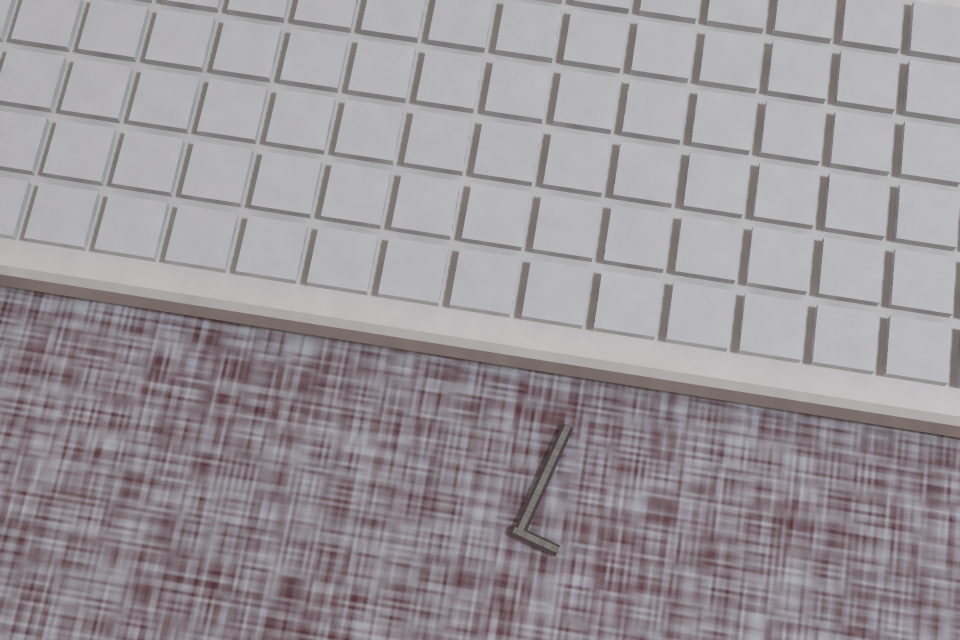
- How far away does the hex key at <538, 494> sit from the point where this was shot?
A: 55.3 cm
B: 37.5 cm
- B: 37.5 cm
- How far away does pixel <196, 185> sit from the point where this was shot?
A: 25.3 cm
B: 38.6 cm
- B: 38.6 cm
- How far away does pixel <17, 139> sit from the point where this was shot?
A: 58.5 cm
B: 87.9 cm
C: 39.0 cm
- C: 39.0 cm
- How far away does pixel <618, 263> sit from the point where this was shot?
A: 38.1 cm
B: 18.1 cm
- A: 38.1 cm
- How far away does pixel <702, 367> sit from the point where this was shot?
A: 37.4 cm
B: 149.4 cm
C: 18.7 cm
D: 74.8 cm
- A: 37.4 cm
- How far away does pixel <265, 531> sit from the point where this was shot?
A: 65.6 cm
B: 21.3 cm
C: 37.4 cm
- C: 37.4 cm
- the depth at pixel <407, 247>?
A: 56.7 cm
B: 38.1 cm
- B: 38.1 cm
